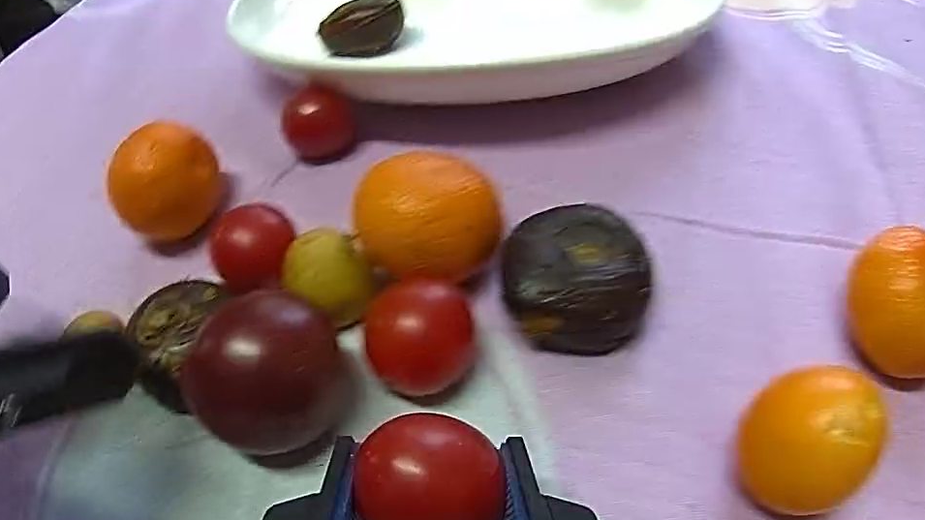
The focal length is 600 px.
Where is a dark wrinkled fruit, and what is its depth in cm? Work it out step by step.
Location: (575, 267)
Edges: (502, 279), (651, 279)
Size in pixels = 651 - 502 = 149 px
True size ≈ 4.1 cm
Distance = focal length * true size / size in pixels = 600 * 4.1 / 149 = 16.5 cm
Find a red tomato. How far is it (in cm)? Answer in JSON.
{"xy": [425, 473], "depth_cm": 10.4}
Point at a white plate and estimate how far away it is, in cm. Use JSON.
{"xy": [495, 26], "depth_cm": 27.9}
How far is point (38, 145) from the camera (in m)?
0.295
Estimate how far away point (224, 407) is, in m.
0.134
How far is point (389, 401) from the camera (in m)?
0.160
